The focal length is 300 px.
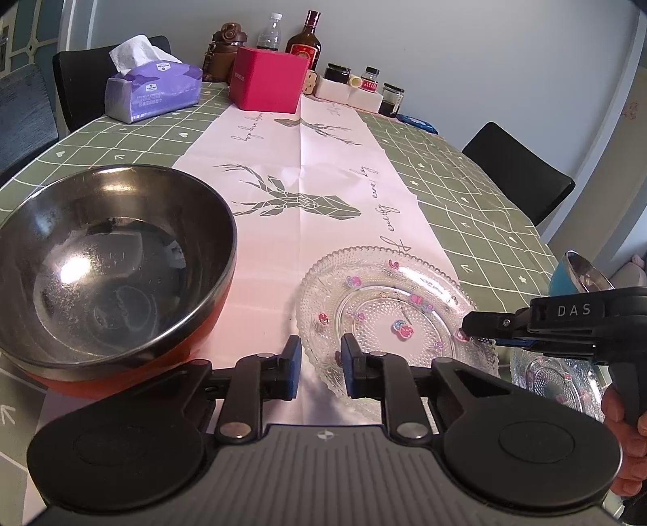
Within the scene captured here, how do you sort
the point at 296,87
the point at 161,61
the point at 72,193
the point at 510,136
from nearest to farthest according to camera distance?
the point at 72,193, the point at 161,61, the point at 296,87, the point at 510,136

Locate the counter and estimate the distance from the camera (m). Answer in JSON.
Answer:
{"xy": [464, 194], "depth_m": 0.477}

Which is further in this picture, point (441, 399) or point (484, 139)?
point (484, 139)

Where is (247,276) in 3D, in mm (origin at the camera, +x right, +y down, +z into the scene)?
(-53, 4, 205)

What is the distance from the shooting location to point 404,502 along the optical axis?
39 mm

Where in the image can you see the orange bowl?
(108,266)

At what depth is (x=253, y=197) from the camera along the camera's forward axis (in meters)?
0.28

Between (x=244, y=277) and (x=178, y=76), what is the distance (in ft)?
1.38

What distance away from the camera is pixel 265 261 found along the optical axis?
0.22 m

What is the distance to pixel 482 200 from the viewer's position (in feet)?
1.56

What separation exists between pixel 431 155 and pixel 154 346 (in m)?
0.65

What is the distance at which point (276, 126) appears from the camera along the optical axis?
17.87 inches

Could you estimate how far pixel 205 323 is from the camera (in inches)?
3.93

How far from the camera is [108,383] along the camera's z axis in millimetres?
73

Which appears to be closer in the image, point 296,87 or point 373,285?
point 373,285

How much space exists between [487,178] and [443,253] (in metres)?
0.48

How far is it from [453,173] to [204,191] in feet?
1.79

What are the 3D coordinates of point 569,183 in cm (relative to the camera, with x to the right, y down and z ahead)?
(48.8, -17.2, 43.4)

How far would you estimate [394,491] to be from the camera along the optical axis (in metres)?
0.04

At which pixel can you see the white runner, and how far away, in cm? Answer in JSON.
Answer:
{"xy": [307, 194], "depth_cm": 31.0}
